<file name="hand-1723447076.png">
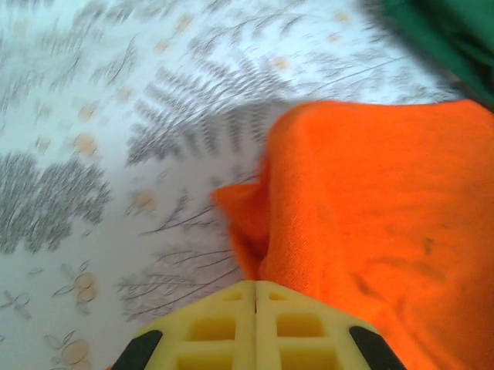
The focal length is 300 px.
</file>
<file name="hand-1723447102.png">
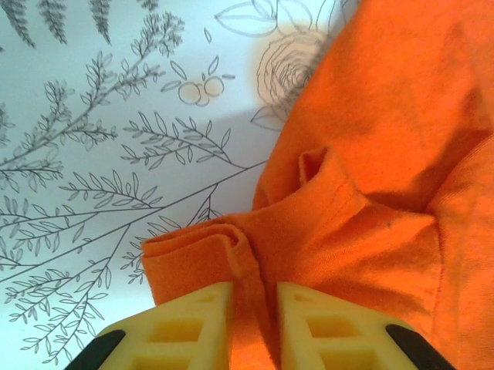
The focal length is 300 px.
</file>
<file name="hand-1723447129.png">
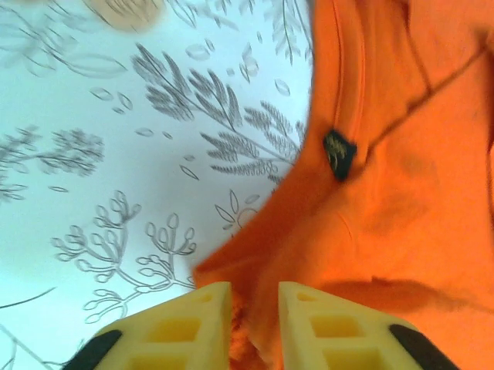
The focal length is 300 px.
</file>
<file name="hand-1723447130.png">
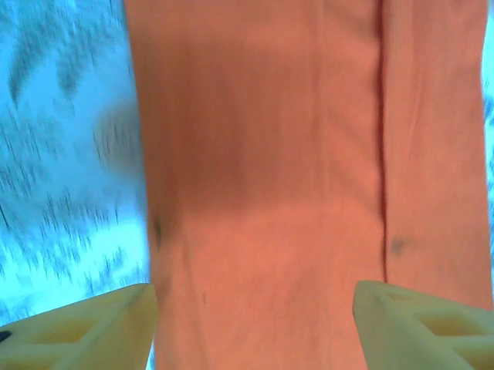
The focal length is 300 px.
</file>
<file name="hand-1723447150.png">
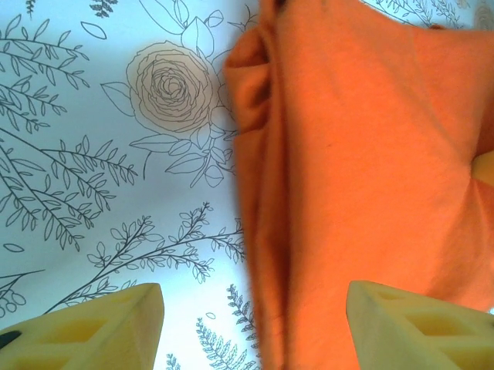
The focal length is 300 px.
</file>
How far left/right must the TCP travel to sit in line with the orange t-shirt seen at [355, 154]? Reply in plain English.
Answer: 1.9 inches to the right to line up with the orange t-shirt seen at [355, 154].
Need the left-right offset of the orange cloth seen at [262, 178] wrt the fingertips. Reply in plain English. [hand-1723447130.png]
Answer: Best guess: 0.2 inches to the right.
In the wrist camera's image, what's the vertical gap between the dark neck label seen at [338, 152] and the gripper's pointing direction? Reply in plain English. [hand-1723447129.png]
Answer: I'd say 1.1 inches up.
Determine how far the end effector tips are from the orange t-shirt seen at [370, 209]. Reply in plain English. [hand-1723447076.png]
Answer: The fingertips are 6.9 inches from the orange t-shirt seen at [370, 209].
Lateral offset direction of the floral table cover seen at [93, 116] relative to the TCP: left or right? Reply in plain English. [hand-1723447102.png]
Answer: Confirmed: left.
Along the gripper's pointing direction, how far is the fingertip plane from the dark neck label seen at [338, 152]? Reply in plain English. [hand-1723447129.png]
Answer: Looks like 2.0 inches.
